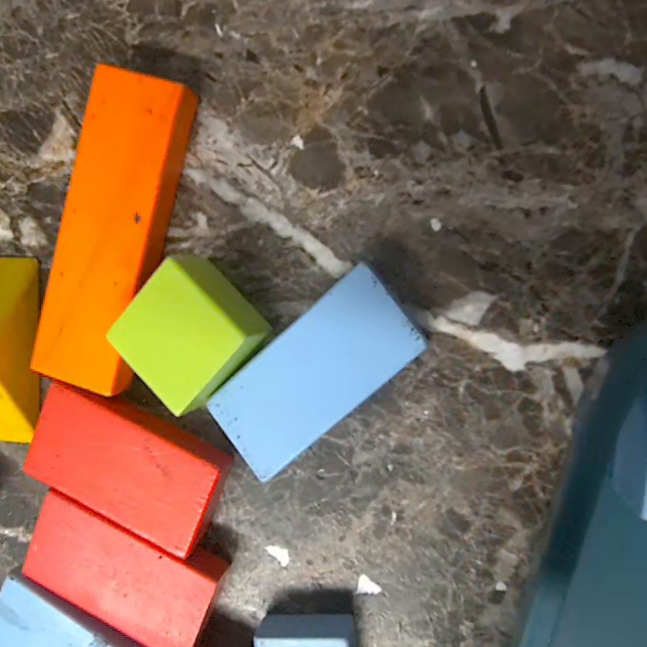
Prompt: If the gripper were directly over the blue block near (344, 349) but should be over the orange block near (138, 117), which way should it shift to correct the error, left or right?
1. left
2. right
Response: 1. left

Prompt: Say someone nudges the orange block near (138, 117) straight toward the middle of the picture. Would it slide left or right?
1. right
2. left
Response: 1. right

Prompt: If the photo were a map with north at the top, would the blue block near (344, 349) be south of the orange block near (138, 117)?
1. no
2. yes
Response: 2. yes

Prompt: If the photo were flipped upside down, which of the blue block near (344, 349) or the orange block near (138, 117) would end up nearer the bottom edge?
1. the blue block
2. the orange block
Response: 2. the orange block

